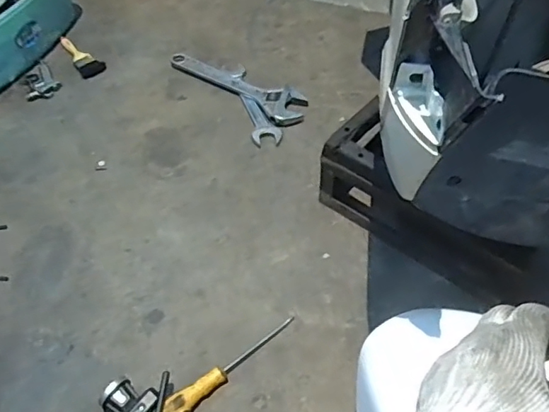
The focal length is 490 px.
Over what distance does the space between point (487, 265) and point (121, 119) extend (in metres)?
0.818

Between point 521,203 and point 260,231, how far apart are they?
47.4 cm

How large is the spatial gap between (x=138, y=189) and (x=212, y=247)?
0.211m

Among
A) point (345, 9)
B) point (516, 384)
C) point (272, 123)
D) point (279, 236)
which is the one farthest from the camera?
point (345, 9)

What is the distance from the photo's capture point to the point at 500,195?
1.765 feet

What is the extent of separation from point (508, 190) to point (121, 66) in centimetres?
100.2

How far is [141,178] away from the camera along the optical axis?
99.6cm

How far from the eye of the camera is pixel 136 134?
108.3 cm

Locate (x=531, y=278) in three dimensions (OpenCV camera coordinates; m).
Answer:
(0.420, 0.118, 0.800)

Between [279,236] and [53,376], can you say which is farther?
[279,236]

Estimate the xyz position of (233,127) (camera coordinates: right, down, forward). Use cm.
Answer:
(-9.0, -17.3, 108.3)

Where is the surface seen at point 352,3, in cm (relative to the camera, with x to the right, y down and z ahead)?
(23.4, -60.7, 146.8)

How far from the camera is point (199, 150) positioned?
1.041 meters

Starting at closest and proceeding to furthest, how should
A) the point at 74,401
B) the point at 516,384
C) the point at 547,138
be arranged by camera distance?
the point at 516,384 < the point at 547,138 < the point at 74,401

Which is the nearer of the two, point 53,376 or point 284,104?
point 53,376

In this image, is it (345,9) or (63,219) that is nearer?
(63,219)

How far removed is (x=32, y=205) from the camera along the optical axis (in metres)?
0.959

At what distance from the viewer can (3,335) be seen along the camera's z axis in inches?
31.04

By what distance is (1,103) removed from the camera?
1151mm

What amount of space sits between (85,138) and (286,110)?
446 millimetres

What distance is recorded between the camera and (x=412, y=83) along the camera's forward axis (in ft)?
1.376

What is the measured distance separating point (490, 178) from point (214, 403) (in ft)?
1.612

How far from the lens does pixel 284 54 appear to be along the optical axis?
125.7 cm
